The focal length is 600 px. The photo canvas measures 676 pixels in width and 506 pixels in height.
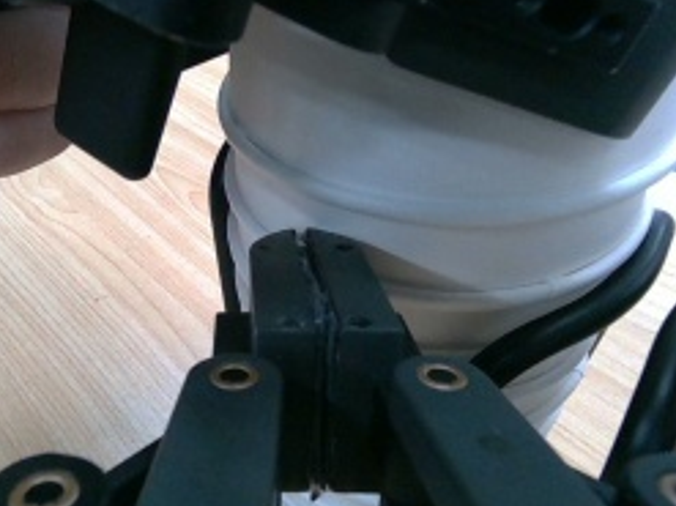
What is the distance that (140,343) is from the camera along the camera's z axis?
259 mm

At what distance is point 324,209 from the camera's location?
0.346 ft

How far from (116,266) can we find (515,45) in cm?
26.7

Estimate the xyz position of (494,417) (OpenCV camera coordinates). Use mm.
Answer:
(20, 21, 80)

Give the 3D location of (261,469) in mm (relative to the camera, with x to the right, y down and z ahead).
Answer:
(-9, 24, 67)

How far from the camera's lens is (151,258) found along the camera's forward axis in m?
0.299

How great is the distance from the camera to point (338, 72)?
9.2 centimetres

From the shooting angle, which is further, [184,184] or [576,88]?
[184,184]

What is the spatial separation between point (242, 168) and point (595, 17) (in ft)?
0.237

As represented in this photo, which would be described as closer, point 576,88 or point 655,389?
point 576,88

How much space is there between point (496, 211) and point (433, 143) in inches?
0.57

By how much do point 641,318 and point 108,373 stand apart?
0.236 meters

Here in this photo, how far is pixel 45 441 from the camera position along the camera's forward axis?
22.0 cm

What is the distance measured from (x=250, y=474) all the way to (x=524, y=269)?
0.059 metres

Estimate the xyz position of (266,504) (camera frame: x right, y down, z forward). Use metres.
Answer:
(-0.008, 0.026, 0.062)

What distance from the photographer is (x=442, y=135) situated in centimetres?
9.2

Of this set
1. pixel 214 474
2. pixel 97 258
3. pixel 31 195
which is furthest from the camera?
pixel 31 195

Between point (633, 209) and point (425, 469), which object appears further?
point (633, 209)

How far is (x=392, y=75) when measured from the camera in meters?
0.089

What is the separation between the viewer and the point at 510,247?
3.95 inches

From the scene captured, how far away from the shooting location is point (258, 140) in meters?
0.109

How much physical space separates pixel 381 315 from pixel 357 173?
2.4 centimetres

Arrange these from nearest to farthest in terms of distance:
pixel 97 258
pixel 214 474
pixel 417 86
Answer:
pixel 214 474, pixel 417 86, pixel 97 258
